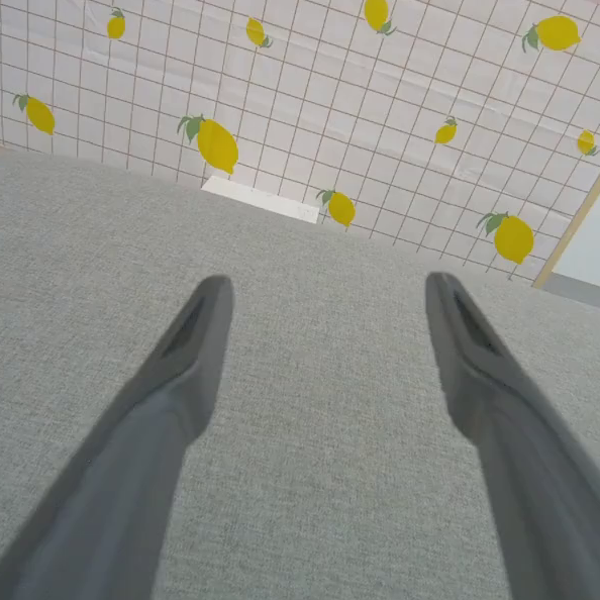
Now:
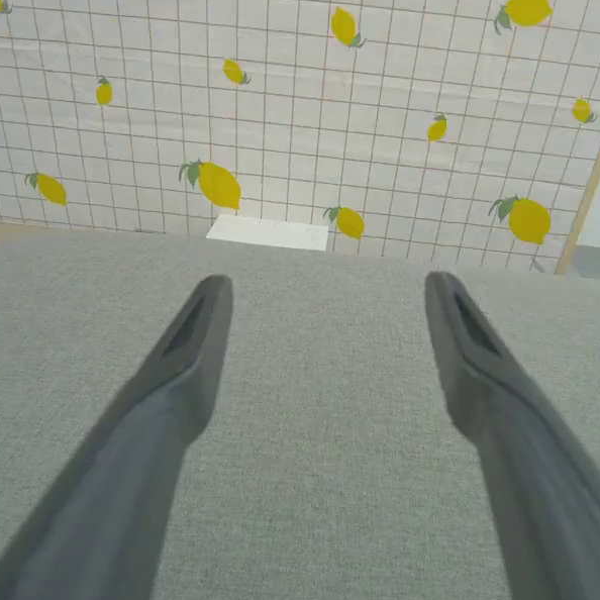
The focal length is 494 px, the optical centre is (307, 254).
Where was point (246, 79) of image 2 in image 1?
[267, 43]
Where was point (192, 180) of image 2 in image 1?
[190, 135]
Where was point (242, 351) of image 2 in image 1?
[261, 311]
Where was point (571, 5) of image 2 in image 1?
[598, 38]
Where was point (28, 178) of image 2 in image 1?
[17, 99]
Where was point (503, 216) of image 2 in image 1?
[490, 230]
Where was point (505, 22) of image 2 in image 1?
[533, 41]
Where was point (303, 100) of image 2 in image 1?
[320, 76]
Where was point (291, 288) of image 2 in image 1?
[308, 258]
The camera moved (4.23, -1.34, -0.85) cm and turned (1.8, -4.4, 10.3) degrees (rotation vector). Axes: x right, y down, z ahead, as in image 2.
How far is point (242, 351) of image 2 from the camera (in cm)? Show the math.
Match in image 1: (261, 311)
Lens distortion: small
Corrected for the turn = (261, 311) rotated by (-1.8, 4.4, -10.3) degrees = (311, 330)
Disparity in x = 311 - 242 = 69 px
Pixels from centre = 311 - 307 = 4 px
Depth = (focal length · move right - pixels from centre · move ahead) / disparity = (494 · 4.23 - 4 · (-0.85)) / 69 = (2089.62 - (-3.4)) / 69 = 2093.02 / 69 = 30.3 cm
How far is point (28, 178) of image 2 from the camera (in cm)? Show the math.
Match in image 1: (17, 99)
Lens distortion: small
Corrected for the turn = (17, 99) rotated by (-1.8, 4.4, -10.3) degrees = (48, 170)
Disparity in x = 48 - 28 = 20 px
Pixels from centre = 48 - 307 = -259 px
Depth = (focal length · move right - pixels from centre · move ahead) / disparity = (494 · 4.23 - (-259) · (-0.85)) / 20 = (2089.62 - 220.15) / 20 = 1869.47 / 20 = 93.5 cm
